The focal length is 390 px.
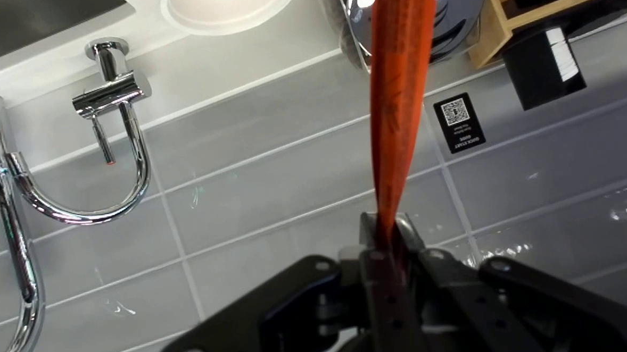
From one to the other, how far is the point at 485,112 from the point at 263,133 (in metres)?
0.288

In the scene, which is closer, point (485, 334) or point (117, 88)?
point (485, 334)

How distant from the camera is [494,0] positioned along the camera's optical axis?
393mm

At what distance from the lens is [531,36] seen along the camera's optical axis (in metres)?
0.408

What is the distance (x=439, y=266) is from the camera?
0.110 m

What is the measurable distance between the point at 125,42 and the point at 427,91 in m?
0.405

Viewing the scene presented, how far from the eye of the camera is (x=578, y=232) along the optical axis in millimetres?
477

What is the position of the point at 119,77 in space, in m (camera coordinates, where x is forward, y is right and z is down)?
(0.504, -0.249, -0.126)

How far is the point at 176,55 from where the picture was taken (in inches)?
21.34

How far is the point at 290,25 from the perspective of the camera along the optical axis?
519 mm

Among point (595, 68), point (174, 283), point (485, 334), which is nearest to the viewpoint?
point (485, 334)

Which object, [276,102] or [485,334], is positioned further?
[276,102]

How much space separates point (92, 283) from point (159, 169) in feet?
0.628

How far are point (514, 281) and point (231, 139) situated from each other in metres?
0.467

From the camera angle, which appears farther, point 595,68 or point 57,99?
point 57,99

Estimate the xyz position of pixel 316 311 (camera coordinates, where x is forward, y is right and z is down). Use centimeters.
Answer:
(12.1, 0.1, 4.2)

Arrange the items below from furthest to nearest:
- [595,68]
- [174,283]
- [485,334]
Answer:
[174,283] > [595,68] > [485,334]

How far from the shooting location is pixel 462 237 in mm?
495

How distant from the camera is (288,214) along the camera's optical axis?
0.524m

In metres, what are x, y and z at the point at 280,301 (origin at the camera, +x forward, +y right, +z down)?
(0.101, -0.008, 0.032)

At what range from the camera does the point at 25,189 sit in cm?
48.6

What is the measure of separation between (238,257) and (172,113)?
0.719ft

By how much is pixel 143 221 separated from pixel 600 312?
1.806 ft
